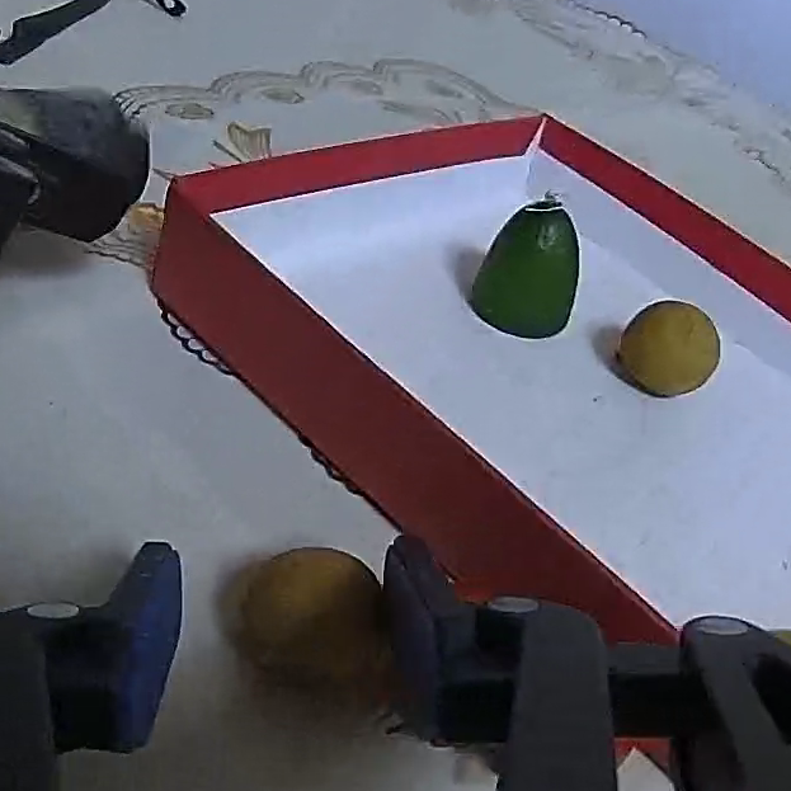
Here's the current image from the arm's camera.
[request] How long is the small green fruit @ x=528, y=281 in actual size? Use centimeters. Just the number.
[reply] 4.2
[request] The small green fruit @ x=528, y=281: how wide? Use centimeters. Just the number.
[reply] 2.9
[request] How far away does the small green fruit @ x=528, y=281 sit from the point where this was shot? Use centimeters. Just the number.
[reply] 27.3
